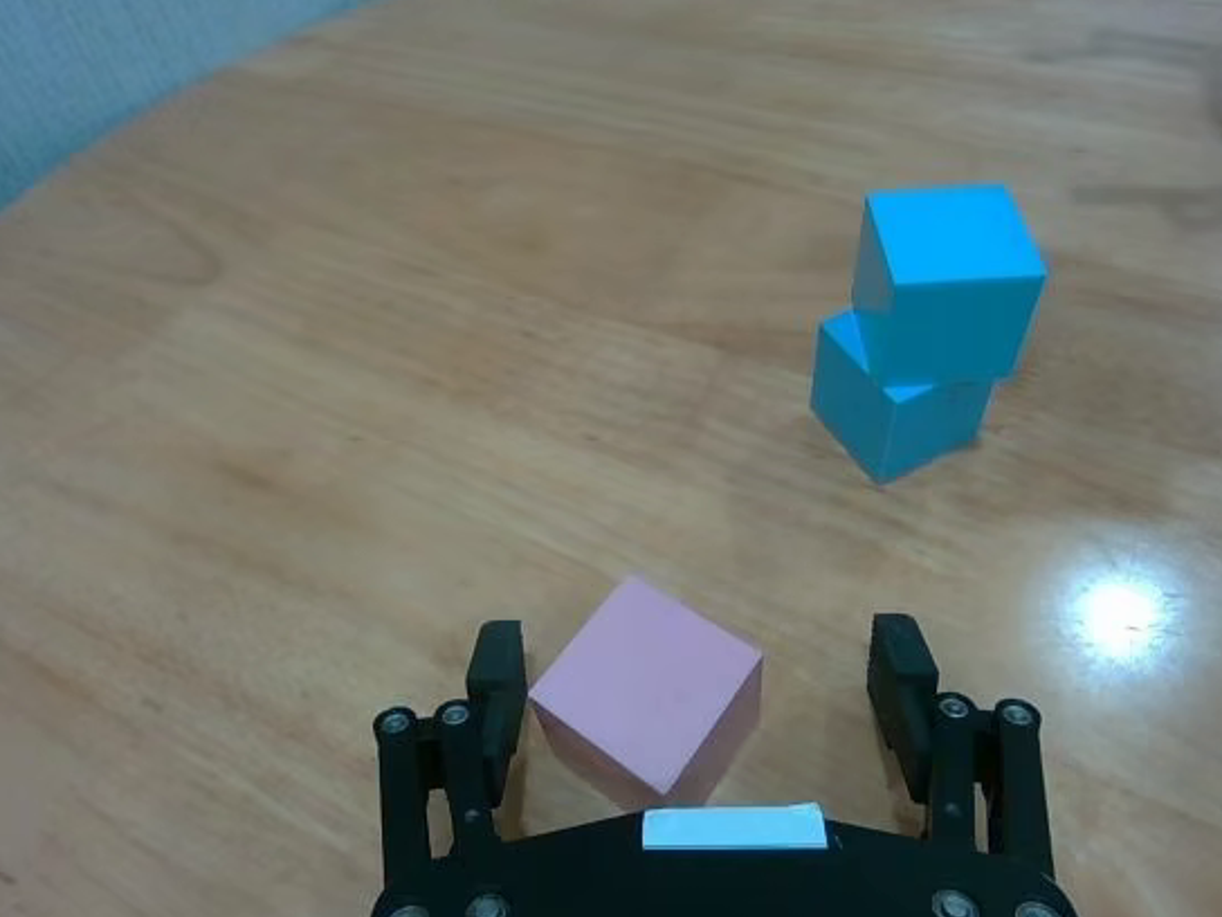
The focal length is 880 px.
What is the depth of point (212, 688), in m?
0.192
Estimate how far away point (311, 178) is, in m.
0.320
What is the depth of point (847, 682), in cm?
18.2
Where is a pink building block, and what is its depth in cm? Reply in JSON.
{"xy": [645, 691], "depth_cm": 15.2}
